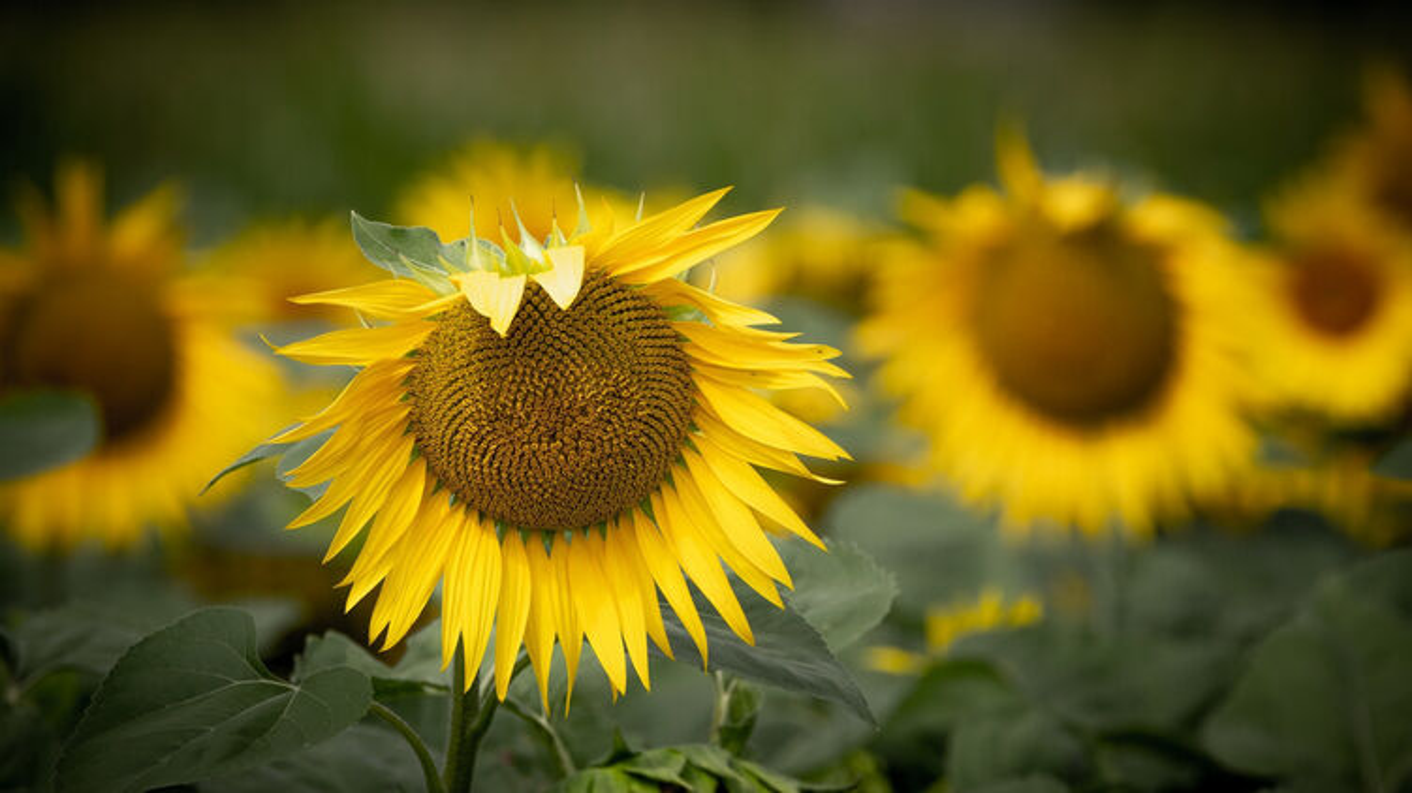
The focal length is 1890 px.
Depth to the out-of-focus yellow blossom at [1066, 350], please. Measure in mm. Looks like 1186 millimeters.
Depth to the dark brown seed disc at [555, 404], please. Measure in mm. Looks like 671 millimeters.
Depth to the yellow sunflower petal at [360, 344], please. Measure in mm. Looks like 660 millimeters.
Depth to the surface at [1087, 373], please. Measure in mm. Looks like 1190 millimeters.
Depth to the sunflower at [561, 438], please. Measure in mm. Looks like 671 millimeters.
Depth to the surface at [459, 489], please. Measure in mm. Looks like 687 millimeters.
